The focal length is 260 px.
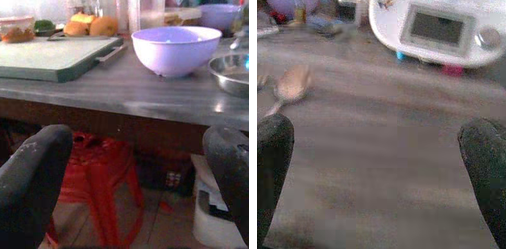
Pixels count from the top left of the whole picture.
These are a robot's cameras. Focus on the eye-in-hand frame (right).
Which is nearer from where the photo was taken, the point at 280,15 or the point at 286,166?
the point at 286,166

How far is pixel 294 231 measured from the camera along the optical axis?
15.7cm

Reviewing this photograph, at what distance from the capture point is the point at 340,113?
0.910ft

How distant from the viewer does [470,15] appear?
0.459 meters

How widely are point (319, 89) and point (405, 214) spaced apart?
0.626 ft

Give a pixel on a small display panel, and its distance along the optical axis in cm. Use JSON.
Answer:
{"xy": [436, 27], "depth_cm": 45.9}

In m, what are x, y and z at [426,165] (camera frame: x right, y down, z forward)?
(0.038, 0.035, 0.233)

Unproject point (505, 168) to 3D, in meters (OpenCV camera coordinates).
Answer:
(0.033, 0.012, 0.075)

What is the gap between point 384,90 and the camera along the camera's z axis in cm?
34.9

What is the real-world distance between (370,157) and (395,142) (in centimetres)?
3.6

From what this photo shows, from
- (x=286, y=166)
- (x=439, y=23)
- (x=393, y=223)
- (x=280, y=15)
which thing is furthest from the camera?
(x=280, y=15)

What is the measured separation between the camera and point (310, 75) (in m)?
0.343

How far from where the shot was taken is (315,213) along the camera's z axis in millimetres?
169

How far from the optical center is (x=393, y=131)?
0.879 feet

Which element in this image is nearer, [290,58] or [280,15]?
[290,58]

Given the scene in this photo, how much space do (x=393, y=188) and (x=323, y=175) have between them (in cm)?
5.4

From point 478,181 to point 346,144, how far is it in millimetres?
158

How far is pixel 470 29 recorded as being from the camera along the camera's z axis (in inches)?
17.92
